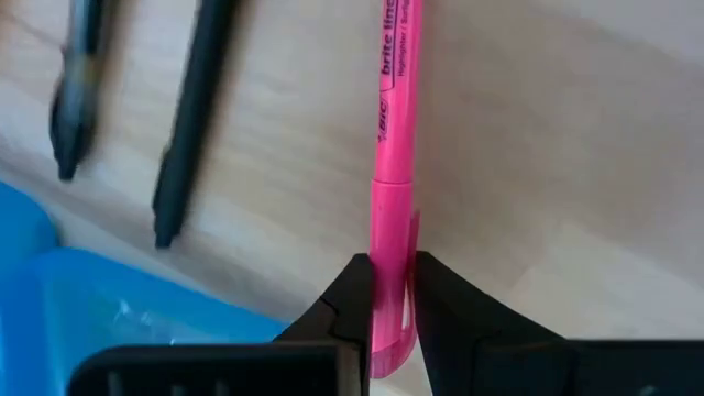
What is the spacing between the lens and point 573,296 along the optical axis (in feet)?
0.37

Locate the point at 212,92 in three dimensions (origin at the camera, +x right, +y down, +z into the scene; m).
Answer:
(-0.046, -0.036, 0.116)

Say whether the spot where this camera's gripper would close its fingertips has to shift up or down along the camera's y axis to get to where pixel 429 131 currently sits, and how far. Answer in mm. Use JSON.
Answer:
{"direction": "up", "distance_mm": 40}

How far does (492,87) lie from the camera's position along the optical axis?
0.10 metres

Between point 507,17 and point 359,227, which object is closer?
point 507,17

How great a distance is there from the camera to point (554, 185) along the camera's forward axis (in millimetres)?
102

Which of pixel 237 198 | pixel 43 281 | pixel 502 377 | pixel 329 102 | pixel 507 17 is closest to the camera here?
pixel 502 377

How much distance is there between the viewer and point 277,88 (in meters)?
0.11

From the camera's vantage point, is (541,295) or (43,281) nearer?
(541,295)

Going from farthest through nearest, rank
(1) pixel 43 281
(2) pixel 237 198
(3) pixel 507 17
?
1. (1) pixel 43 281
2. (2) pixel 237 198
3. (3) pixel 507 17

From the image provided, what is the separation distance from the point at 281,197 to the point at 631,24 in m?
0.11

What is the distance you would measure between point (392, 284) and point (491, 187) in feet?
0.14

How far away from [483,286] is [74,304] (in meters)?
0.17

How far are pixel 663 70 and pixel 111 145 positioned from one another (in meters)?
0.18

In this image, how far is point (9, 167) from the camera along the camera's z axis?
0.517ft

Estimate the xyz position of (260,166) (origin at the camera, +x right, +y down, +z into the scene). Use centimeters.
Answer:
(-3.3, -1.2, 12.4)

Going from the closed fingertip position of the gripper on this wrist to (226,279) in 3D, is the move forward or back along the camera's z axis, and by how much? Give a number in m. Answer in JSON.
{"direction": "forward", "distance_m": 0.040}

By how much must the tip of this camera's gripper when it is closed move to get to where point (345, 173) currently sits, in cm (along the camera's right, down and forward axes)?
(-1.3, -2.8, 0.7)

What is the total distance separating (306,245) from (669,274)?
11.4cm

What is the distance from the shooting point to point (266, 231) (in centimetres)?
13.4

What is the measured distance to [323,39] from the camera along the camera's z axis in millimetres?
102

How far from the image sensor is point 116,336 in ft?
0.53

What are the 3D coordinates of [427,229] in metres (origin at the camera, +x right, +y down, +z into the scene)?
(0.024, 0.009, 0.117)

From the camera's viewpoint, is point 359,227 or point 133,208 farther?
point 133,208

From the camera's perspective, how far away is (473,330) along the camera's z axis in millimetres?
62

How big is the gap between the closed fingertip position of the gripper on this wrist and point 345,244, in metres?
0.02

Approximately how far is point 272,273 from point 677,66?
13.8 cm
